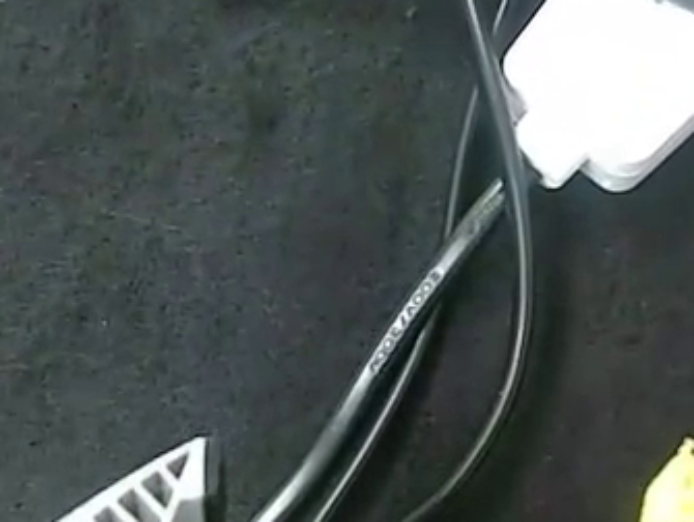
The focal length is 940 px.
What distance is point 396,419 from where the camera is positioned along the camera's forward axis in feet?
0.514

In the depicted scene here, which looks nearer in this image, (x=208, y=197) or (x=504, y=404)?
(x=504, y=404)

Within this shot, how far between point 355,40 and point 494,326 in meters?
0.058

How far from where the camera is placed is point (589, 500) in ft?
0.494

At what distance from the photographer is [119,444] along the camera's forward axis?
0.161 metres

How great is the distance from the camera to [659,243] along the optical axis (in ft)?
0.522

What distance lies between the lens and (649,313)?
0.514ft

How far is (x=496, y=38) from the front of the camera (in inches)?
6.73

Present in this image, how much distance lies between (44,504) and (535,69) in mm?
109

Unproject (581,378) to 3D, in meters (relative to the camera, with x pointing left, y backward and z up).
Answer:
(-0.038, -0.155, -0.019)

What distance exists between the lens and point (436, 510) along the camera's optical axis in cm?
14.9

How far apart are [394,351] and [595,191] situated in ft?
0.140

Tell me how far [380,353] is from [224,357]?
2.8cm

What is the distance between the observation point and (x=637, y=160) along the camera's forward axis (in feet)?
0.488

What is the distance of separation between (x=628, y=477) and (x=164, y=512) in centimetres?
7.9

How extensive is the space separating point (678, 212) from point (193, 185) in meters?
0.082

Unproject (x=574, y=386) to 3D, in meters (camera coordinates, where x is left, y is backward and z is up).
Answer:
(-0.037, -0.155, -0.020)

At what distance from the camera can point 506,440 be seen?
0.506ft

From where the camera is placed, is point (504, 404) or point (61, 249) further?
point (61, 249)

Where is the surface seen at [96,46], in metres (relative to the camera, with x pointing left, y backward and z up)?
(0.048, -0.180, 0.041)
